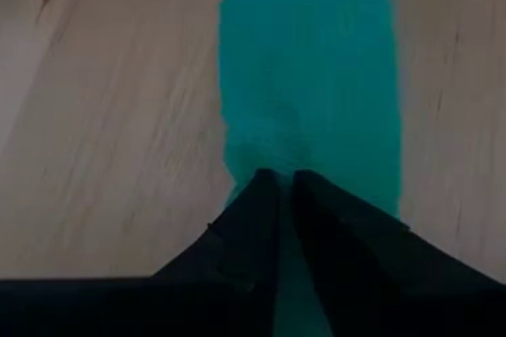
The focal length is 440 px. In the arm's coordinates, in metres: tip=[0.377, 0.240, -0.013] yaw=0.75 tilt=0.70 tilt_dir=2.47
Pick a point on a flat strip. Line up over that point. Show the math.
Flat strip: at (312, 151)
Spot straight below the gripper: (295, 193)
Offset right in the image ≈ 0.005 m
Offset up in the image ≈ 0.008 m
Image right, in the arm's axes = (cos(yaw), sin(yaw)) = (cos(0.75), sin(0.75)) = (0.732, 0.682)
Image up, in the arm's axes = (-sin(yaw), cos(yaw)) = (-0.682, 0.732)
Move = offset right × image right + offset up × image up = 0.005 × (0.732, 0.682) + 0.008 × (-0.682, 0.732) = (-0.002, 0.009) m
New position = tip + move = (0.377, 0.240) + (-0.002, 0.009) = (0.375, 0.249) m
Length of the move = √((-0.002)² + 0.009²) = 0.009 m
Lined up already (within 0.02 m)? 0.009 < 0.02, so yes
